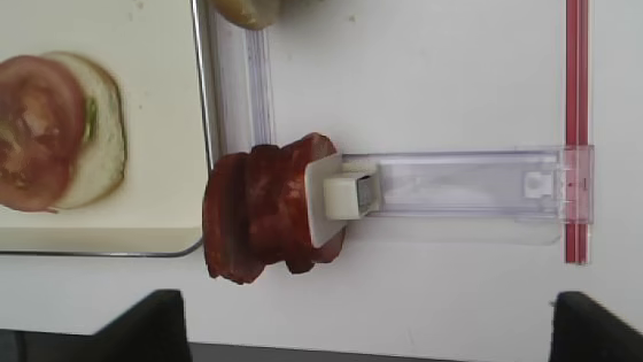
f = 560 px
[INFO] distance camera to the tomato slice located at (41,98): 30.7 cm
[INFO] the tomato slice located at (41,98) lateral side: left
